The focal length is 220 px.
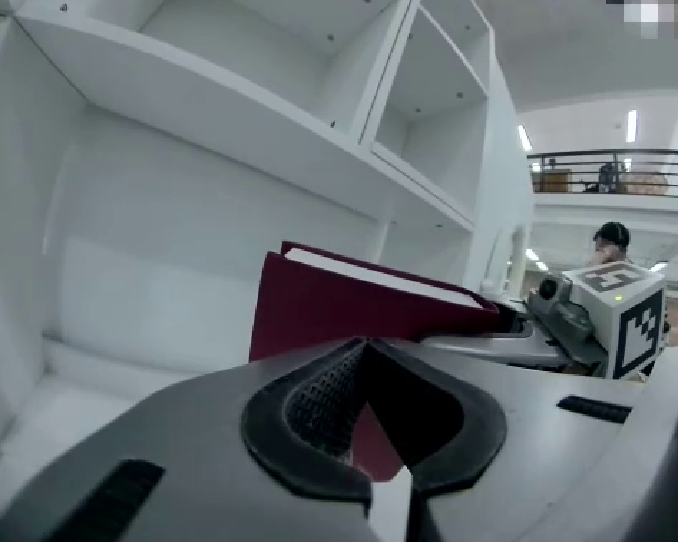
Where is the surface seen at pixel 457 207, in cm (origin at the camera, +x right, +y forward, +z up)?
(20.0, 31.9, 10.3)

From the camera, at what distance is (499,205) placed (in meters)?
0.991

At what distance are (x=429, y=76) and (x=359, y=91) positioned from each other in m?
0.304

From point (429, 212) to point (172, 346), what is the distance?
55.0cm

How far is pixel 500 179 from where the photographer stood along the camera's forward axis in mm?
953

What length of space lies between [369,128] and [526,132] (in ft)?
17.556

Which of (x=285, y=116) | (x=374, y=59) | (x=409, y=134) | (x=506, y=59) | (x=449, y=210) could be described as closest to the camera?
(x=285, y=116)

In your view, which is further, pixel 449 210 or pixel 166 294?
pixel 166 294

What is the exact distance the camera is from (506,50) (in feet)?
6.456

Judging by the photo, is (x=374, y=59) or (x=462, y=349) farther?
(x=374, y=59)

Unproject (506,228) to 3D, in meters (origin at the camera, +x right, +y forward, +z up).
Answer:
(1.033, 1.091, 0.229)

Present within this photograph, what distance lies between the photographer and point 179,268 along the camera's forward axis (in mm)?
361

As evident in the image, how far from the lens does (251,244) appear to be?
16.39 inches

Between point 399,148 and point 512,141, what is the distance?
4.011ft

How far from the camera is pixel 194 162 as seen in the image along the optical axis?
1.051 ft

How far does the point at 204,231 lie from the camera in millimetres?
366

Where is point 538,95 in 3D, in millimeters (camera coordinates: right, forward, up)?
(3643, 2157, 3088)

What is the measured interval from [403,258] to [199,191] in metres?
0.453

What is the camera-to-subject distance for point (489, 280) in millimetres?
1031

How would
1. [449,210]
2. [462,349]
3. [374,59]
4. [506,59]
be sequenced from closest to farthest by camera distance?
[462,349] → [374,59] → [449,210] → [506,59]

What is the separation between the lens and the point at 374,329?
0.402 feet

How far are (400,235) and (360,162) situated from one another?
1.071 feet

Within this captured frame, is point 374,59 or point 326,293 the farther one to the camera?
point 374,59
